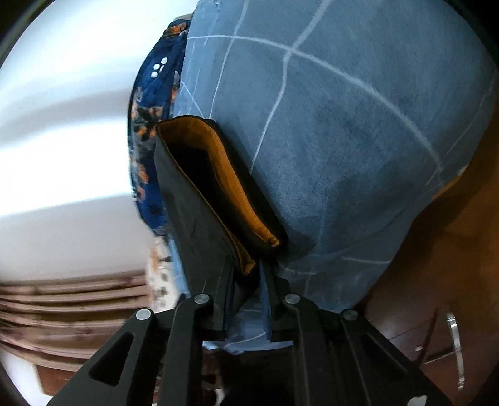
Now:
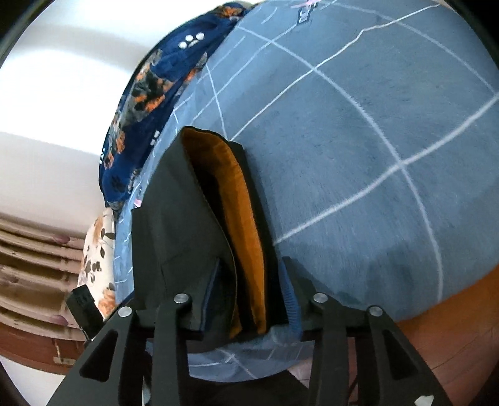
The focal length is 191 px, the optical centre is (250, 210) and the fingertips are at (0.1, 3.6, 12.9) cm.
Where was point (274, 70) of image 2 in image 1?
[215, 54]
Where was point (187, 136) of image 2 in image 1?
[164, 130]
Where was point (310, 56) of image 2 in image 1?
[229, 30]
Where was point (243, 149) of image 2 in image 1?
[215, 121]
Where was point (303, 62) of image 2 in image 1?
[227, 37]
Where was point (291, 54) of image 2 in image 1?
[219, 36]
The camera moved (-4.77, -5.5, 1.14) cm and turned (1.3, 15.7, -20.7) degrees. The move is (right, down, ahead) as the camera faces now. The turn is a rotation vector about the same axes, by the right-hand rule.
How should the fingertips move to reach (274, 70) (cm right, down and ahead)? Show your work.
In image 1: (215, 54)
Lens distortion: significant, but it mostly cancels in the depth
With the camera's turn undone = (215, 54) rotated by (-1.3, -15.7, 20.7) degrees = (220, 42)
Disparity in x = 220 - 274 = -54 px
Pixels from centre = 220 - 250 = -30 px
Depth = (focal length * move right - pixels from centre * move ahead) / disparity = (191 * (-4.77) - (-30) * 1.14) / (-54) = (-911.07 - (-34.2)) / (-54) = -876.87 / (-54) = 16.2 cm
Right of the camera ≈ 2.6 cm
Down from the camera ≈ -14.8 cm
From the fingertips = (right, down, depth) - fingertips = (2.6, -14.8, 16.2) - (0.1, 3.6, 12.9) = (2.5, -18.4, 3.3) cm
Between the fingers? no
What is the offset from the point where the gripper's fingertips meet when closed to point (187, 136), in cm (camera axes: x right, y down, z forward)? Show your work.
In image 1: (164, 130)
Lens distortion: significant, but it mostly cancels in the depth
With the camera's turn undone = (164, 130) rotated by (-1.3, -15.7, 20.7) degrees = (135, 84)
Disparity in x = 135 - 187 = -52 px
Pixels from centre = 135 - 250 = -115 px
Depth = (focal length * move right - pixels from centre * move ahead) / disparity = (191 * (-4.77) - (-115) * 1.14) / (-52) = (-911.07 - (-131.1)) / (-52) = -779.97 / (-52) = 15.0 cm
Right of the camera ≈ -5.4 cm
Down from the camera ≈ -6.3 cm
From the fingertips = (right, down, depth) - fingertips = (-5.4, -6.3, 15.0) - (0.1, 3.6, 12.9) = (-5.5, -9.9, 2.1) cm
Between the fingers? no
